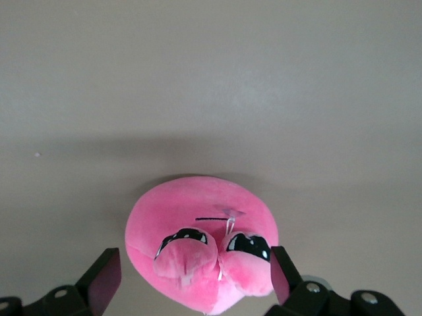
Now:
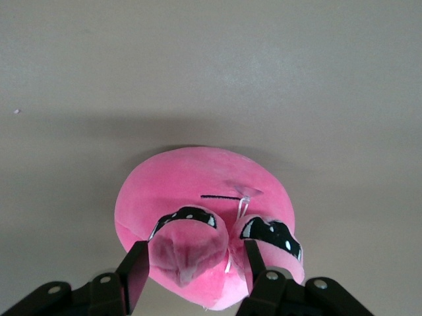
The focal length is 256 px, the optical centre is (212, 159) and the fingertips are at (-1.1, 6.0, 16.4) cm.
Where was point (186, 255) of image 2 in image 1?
[184, 265]
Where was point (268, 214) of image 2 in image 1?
[251, 230]
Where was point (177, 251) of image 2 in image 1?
[178, 263]
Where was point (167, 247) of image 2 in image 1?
[170, 261]
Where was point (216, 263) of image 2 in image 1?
[209, 272]
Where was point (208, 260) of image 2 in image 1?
[202, 269]
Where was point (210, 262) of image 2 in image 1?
[204, 270]
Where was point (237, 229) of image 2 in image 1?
[224, 244]
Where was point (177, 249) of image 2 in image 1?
[178, 262]
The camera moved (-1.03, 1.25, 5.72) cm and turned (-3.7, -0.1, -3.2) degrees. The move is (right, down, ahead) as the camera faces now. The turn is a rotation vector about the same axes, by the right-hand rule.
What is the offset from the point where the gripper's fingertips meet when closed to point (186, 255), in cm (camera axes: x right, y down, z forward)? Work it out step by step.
Match in image 1: (184, 265)
Lens distortion: small
With the camera's turn undone = (184, 265) rotated by (3.7, 0.1, 3.2) degrees = (180, 244)
Disparity in y = 244 - 255 = -11 px
Pixels from centre = 244 - 159 = 85 px
Depth = (focal length · move down - pixels from centre · move ahead) / disparity = (256 · 1.25 - 85 · 5.72) / (-11) = (320 - 486.2) / (-11) = -166.2 / (-11) = 15.1 cm
Right of the camera = (x - centre x) · depth / focal length = (186 - 212) · 15.1 / 256 = -1.5 cm
Down from the camera = (y - centre y) · depth / focal length = (255 - 159) · 15.1 / 256 = 5.7 cm
Offset = (right, down, depth) - fingertips = (-1.5, 5.7, 15.1) - (-1.1, 6.0, 16.4) = (-0.4, -0.3, -1.3) cm
Between the fingers? yes
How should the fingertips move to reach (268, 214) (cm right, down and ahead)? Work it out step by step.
Match in image 1: (251, 230)
Lens distortion: small
With the camera's turn undone = (251, 230) rotated by (3.7, 0.1, 3.2) degrees = (247, 215)
Disparity in x = 247 - 268 = -21 px
Pixels from centre = 247 - 212 = 35 px
Depth = (focal length · move right - pixels from centre · move ahead) / disparity = (256 · (-1.03) - 35 · 5.72) / (-21) = (-263.68 - 200.2) / (-21) = -463.88 / (-21) = 22.1 cm
Right of the camera ≈ 4.9 cm
Down from the camera ≈ 4.9 cm
Offset = (right, down, depth) - fingertips = (4.9, 4.9, 22.1) - (-1.1, 6.0, 16.4) = (6.0, -1.1, 5.7) cm
Between the fingers? no
